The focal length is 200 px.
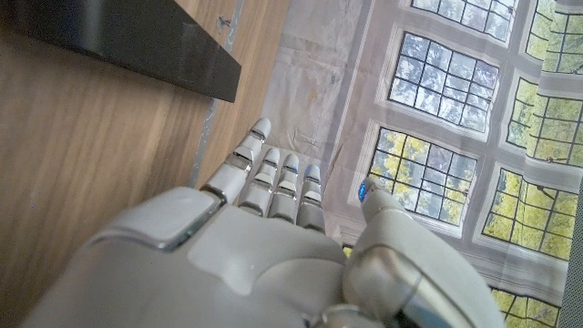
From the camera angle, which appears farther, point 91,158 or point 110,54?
point 91,158

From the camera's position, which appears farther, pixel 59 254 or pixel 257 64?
pixel 257 64

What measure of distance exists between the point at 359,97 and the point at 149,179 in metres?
0.466

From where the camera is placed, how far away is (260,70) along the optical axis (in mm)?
412

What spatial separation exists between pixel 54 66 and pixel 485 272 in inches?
31.01

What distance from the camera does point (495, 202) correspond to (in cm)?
51.8

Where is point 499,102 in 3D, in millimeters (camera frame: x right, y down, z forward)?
(528, -164, 522)

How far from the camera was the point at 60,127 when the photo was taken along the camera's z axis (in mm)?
94

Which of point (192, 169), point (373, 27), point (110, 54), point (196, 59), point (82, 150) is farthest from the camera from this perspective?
point (373, 27)

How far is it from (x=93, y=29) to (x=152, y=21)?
0.030 m

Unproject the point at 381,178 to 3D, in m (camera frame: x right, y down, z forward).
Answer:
(0.209, 0.016, 0.491)

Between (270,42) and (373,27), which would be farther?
(373,27)

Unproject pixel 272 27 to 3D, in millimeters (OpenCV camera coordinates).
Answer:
(-47, -278, 424)

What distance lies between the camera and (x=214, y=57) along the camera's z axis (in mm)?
161

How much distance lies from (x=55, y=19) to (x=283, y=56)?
493 millimetres

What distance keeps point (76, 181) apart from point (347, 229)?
466 millimetres

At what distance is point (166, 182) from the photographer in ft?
0.607

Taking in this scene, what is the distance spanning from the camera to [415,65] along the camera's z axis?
50.3cm

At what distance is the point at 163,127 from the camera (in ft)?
0.538

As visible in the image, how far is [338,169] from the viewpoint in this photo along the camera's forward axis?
0.490 metres

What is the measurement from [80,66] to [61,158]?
1.64 inches

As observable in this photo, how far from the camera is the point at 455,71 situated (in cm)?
51.2

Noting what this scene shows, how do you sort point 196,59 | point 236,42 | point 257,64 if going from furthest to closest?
point 257,64 → point 236,42 → point 196,59
